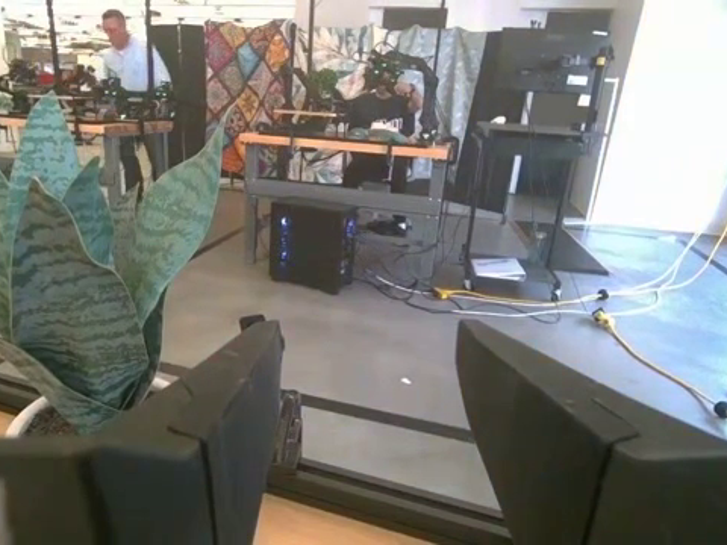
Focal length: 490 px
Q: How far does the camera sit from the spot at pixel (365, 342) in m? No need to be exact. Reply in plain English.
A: Seen from the camera, the spot at pixel (365, 342) lies at a depth of 2.54 m.
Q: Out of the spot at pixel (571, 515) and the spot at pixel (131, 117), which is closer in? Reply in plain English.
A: The spot at pixel (571, 515) and the spot at pixel (131, 117) differ in depth, and the closer of them is the spot at pixel (571, 515).
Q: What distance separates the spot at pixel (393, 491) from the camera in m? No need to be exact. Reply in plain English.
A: Relative to the camera, the spot at pixel (393, 491) sits at a depth of 0.31 m.
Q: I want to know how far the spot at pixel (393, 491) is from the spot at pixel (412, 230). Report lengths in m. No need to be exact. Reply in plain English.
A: Measured in 3D, the distance from the spot at pixel (393, 491) to the spot at pixel (412, 230) is 3.28 m.
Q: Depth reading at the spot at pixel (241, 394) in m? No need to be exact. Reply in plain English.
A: The spot at pixel (241, 394) appears at a camera distance of 0.07 m.
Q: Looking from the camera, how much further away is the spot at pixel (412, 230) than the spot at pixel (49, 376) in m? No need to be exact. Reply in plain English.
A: Seen from the camera, the spot at pixel (412, 230) lies further off than the spot at pixel (49, 376) by about 3.35 m.
